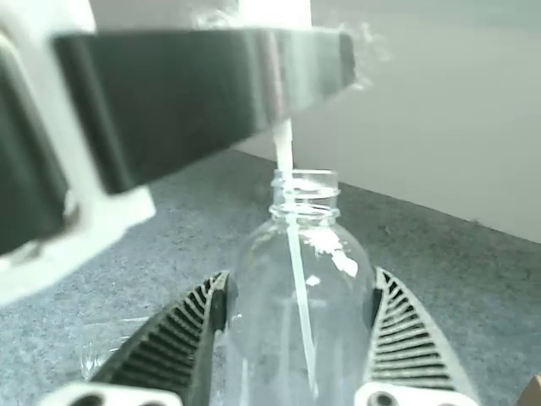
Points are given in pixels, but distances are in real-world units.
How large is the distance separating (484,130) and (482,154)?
2.7 centimetres

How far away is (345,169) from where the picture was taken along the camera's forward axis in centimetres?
50.5

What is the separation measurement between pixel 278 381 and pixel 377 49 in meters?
0.385

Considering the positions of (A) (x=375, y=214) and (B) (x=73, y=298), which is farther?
(A) (x=375, y=214)

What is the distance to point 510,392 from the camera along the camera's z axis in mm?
280

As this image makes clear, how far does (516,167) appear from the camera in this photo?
1.306 feet

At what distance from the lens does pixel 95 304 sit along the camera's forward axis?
332 millimetres

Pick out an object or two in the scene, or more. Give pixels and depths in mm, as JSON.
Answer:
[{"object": "bottle", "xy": [296, 271], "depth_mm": 103}]

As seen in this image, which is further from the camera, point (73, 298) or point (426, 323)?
point (73, 298)

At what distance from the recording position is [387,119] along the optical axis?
0.444m

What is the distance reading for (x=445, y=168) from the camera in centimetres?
43.8

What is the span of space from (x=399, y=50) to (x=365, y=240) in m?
0.204

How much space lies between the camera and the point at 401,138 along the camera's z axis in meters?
0.446

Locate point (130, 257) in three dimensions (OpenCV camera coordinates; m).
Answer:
(-0.149, 0.054, 0.382)

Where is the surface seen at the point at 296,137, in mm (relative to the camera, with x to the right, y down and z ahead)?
(22, -90, 519)

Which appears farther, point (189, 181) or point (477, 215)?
point (189, 181)

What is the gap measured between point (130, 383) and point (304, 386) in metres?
0.054

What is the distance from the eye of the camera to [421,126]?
16.83 inches
